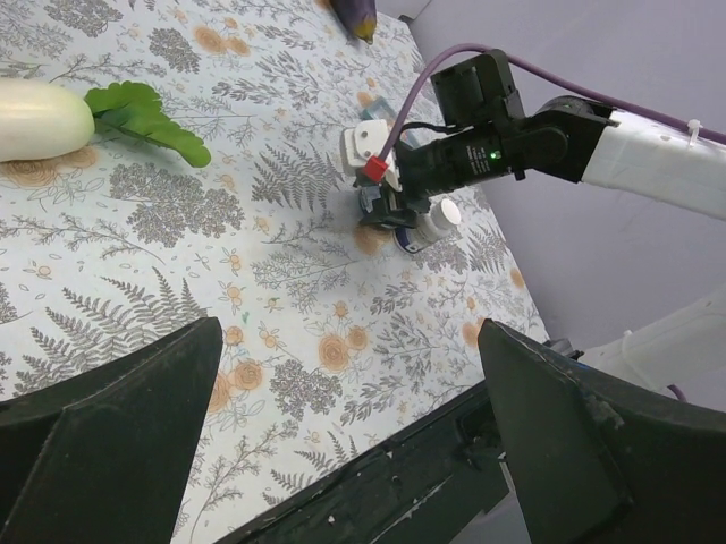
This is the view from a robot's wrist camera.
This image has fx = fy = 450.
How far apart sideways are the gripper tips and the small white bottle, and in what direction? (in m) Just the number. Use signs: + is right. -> +0.10
